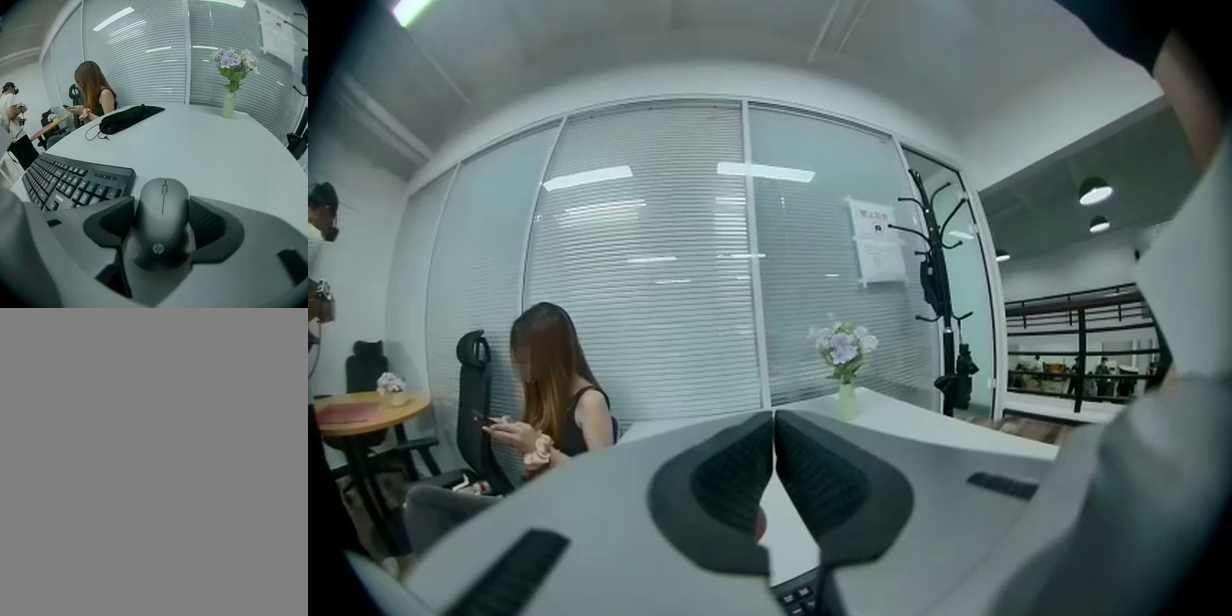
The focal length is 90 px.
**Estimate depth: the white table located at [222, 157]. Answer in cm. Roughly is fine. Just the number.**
16

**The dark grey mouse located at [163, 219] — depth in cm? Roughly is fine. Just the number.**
7

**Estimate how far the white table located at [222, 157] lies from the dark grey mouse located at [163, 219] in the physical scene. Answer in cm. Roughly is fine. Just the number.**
17

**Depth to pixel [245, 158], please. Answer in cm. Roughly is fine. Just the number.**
14

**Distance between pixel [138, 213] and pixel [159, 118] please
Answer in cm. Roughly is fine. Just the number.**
36

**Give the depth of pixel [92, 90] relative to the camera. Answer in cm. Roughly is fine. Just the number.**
53

